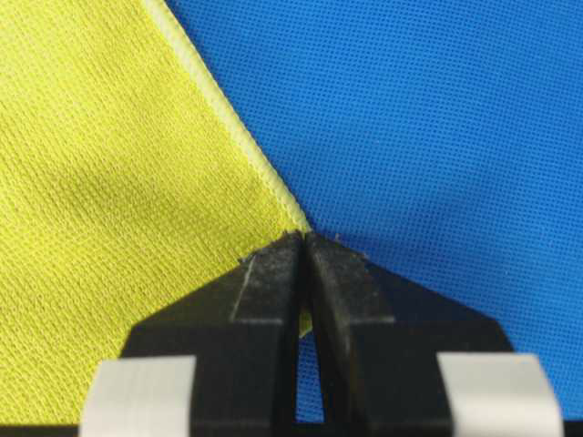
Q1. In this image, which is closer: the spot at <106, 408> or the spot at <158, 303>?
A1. The spot at <106, 408>

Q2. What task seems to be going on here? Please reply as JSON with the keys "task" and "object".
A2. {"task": "gripping or moving a cloth by its edge", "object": "yellow cloth"}

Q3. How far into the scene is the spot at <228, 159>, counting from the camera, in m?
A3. About 0.162 m

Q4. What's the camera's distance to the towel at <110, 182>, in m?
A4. About 0.158 m

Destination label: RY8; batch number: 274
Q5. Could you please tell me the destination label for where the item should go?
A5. RY8

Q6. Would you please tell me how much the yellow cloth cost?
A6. Sorry, the photo can't show its price.

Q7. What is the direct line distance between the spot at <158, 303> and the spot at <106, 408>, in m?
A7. About 0.091 m

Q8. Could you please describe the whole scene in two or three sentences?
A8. A piece of yellow textured cloth with a stitched edge covers the left side, lying on a blue woven surface. At the bottom, a dark gripper with pale pads reaches in, and its tips meet at the edge of the yellow cloth.

